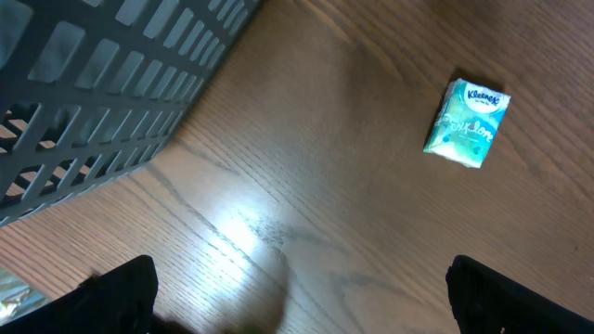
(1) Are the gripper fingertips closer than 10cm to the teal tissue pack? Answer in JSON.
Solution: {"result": false}
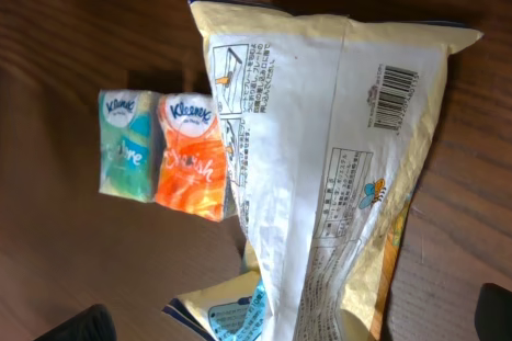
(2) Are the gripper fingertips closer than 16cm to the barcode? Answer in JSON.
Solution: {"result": true}
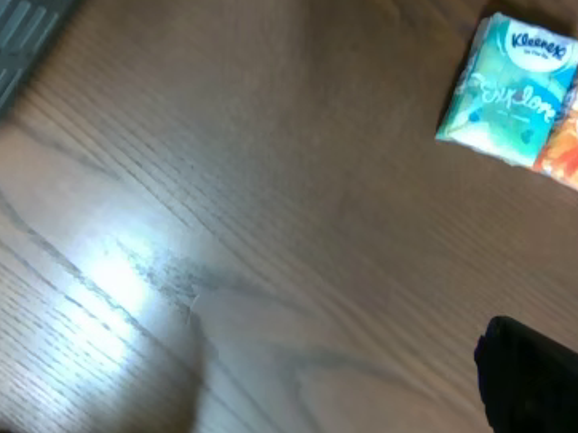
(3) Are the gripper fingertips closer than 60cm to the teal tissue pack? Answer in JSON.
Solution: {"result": true}
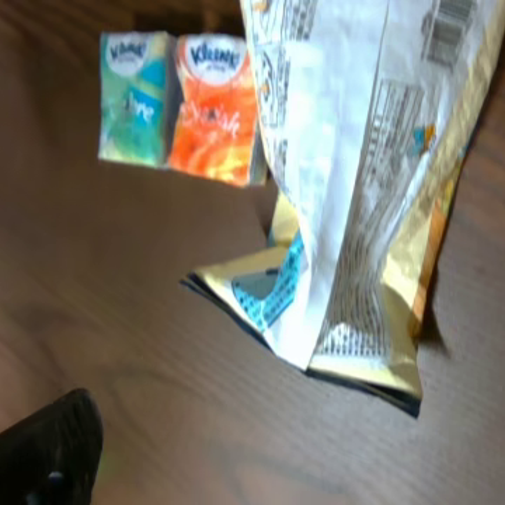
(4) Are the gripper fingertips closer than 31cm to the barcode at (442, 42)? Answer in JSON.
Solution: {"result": true}
